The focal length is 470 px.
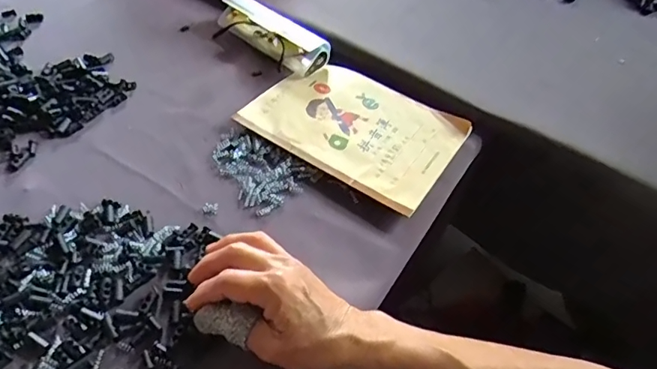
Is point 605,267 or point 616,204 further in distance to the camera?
point 605,267

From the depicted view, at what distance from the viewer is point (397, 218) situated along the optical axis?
435mm

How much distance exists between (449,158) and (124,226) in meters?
0.307

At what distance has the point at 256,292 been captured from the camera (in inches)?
12.60

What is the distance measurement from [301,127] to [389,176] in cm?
10.6

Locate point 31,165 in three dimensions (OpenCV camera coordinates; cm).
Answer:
(-27.9, -1.8, 44.5)

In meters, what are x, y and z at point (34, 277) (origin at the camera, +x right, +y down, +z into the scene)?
(-0.230, 0.073, 0.371)

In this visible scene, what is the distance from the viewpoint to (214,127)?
49.3cm

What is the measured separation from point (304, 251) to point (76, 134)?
0.262m

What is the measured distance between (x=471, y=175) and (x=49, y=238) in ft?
1.595

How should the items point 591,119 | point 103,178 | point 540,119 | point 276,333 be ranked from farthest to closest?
point 540,119
point 591,119
point 103,178
point 276,333

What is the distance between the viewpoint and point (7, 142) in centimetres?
45.6

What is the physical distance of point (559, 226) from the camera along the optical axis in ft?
1.889

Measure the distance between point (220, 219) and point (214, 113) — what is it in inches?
5.25

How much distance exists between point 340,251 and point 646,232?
322mm

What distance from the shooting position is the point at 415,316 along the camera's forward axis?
797 mm

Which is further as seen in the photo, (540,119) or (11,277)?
(540,119)

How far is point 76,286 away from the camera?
371 millimetres

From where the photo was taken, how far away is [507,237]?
666 millimetres

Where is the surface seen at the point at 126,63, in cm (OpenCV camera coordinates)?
(-23.3, -14.0, 54.7)

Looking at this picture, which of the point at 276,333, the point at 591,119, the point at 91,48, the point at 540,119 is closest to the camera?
the point at 276,333

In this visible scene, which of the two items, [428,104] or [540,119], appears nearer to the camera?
[428,104]

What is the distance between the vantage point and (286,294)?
317 millimetres
